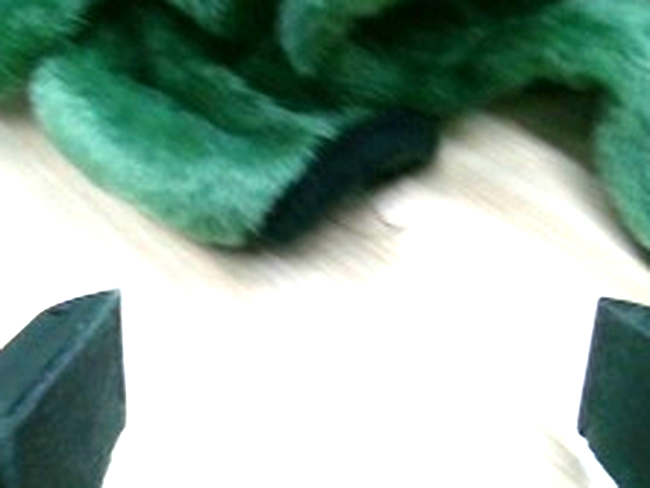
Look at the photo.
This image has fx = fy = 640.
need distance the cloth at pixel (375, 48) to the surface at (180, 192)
4.4cm
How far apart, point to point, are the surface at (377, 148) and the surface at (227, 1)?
3.6cm
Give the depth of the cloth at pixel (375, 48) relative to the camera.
11.6cm
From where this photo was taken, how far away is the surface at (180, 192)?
10.3cm
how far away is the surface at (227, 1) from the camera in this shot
10.8cm
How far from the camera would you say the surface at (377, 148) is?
11.6cm
